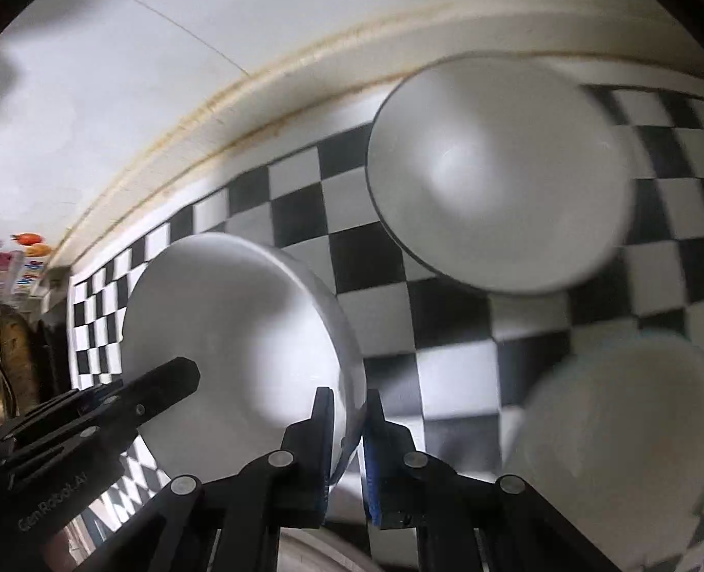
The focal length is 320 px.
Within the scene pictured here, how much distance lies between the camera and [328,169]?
0.707ft

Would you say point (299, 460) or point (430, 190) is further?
point (430, 190)

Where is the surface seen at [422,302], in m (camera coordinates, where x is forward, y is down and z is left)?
(0.183, 0.009, -0.041)

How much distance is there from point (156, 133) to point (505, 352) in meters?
0.344

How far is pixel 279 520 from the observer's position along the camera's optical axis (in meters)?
0.059

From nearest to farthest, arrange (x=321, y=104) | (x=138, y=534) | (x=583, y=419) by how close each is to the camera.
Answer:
(x=138, y=534)
(x=583, y=419)
(x=321, y=104)

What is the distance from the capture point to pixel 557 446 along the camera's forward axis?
14.0 cm

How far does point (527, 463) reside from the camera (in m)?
0.147

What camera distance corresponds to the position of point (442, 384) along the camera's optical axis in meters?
0.174

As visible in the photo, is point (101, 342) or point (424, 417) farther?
point (101, 342)

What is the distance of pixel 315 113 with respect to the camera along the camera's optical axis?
22.5cm

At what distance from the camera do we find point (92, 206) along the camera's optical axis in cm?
31.5

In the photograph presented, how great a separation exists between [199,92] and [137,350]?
0.210 meters

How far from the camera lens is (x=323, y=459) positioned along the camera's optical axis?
7.8cm

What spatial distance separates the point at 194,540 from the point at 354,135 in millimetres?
235

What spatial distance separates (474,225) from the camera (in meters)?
0.169

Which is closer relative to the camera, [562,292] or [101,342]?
[562,292]

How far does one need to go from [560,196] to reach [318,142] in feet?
0.559

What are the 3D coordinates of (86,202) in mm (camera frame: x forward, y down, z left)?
(309, -128, 360)

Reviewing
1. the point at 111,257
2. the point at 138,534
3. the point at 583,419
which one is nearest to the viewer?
the point at 138,534

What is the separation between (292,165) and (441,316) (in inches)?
6.14

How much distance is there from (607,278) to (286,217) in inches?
8.61

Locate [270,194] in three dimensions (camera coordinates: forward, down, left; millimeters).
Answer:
(234, -73, 63)
